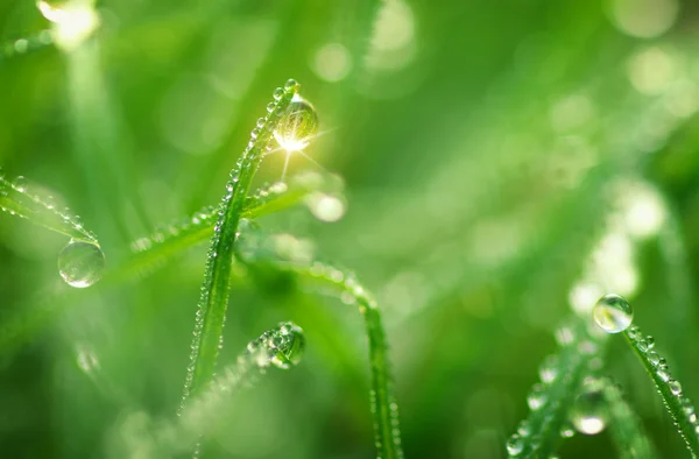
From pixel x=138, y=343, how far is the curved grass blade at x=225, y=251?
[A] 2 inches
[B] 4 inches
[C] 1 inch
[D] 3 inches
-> [C] 1 inch
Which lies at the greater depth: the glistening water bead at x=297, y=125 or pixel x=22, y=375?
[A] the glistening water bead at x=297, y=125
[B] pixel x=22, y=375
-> [B] pixel x=22, y=375
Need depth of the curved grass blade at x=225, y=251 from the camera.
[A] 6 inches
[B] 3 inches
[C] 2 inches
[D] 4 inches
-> [B] 3 inches
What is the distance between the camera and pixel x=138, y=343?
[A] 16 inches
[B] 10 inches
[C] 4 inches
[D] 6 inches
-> [C] 4 inches
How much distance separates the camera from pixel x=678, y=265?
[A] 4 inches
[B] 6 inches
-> [A] 4 inches
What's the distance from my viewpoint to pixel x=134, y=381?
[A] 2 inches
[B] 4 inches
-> [B] 4 inches
